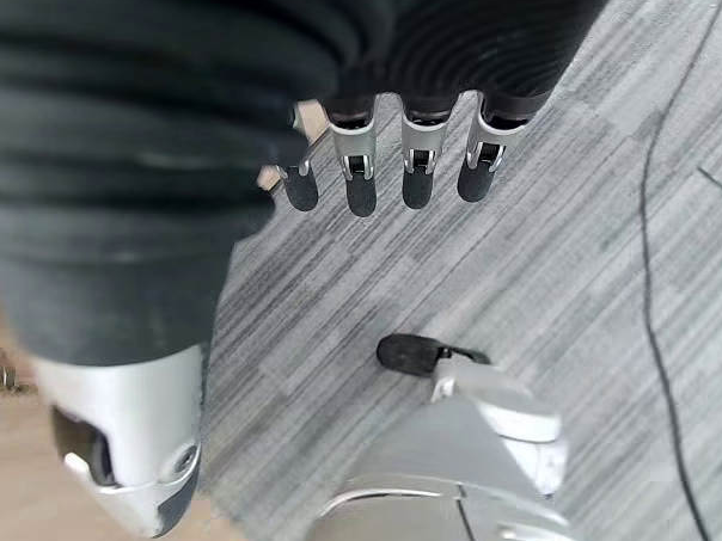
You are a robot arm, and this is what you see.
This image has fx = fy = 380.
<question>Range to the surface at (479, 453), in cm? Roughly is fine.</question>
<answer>22 cm</answer>
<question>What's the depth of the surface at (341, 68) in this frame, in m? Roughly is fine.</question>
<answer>0.07 m</answer>
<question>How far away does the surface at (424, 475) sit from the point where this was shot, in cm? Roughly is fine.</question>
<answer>18 cm</answer>
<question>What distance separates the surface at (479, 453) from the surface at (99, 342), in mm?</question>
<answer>221 mm</answer>
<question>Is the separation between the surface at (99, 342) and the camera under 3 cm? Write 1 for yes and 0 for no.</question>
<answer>0</answer>
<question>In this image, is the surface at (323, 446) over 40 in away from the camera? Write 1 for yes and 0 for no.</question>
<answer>0</answer>
